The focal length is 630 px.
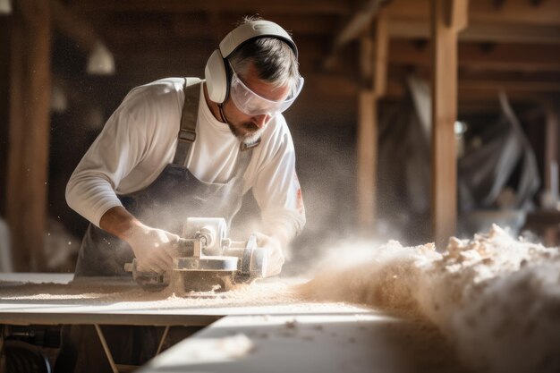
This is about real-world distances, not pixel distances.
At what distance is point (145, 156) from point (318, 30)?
4355mm

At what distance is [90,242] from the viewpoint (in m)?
3.26

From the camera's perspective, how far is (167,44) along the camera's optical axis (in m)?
3.81

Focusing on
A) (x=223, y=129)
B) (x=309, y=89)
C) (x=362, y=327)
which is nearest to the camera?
(x=362, y=327)

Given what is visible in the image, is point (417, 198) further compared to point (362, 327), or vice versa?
point (417, 198)

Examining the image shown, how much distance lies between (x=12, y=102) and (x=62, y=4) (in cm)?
95

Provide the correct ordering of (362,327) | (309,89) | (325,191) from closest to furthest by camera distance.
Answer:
1. (362,327)
2. (325,191)
3. (309,89)

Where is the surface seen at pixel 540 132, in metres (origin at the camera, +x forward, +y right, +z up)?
(13.25, 5.44, 1.12)

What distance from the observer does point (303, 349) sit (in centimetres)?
162

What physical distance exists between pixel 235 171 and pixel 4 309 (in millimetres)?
1325

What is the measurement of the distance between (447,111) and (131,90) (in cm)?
234

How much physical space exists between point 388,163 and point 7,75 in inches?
198

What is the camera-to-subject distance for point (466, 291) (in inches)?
73.0

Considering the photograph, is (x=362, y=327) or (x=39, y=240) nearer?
(x=362, y=327)

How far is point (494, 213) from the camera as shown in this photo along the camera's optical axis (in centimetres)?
804

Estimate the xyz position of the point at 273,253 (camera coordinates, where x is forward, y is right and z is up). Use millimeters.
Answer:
(2920, -31, -309)

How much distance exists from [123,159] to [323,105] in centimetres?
547

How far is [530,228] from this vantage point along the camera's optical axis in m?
8.91

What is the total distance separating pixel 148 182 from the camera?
3.09m

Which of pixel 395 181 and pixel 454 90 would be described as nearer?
pixel 454 90

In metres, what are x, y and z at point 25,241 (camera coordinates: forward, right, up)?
(5.01, -2.01, -0.43)

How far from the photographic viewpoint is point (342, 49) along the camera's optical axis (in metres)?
7.88

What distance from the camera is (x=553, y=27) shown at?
7762mm
